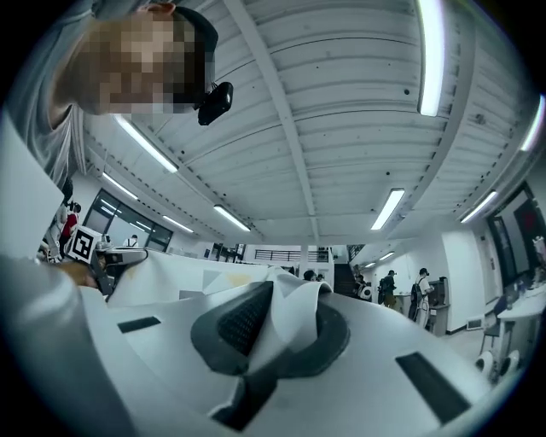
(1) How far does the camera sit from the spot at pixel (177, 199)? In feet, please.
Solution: around 10.0 feet
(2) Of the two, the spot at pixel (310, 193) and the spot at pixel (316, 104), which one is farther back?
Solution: the spot at pixel (310, 193)
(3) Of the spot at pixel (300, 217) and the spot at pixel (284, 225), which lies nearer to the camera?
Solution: the spot at pixel (300, 217)
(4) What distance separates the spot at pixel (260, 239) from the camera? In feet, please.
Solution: around 15.5 feet
